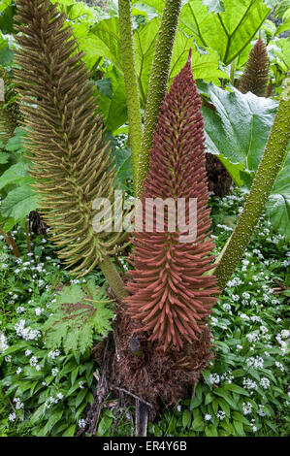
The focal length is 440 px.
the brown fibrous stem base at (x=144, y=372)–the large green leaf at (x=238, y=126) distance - 85 centimeters
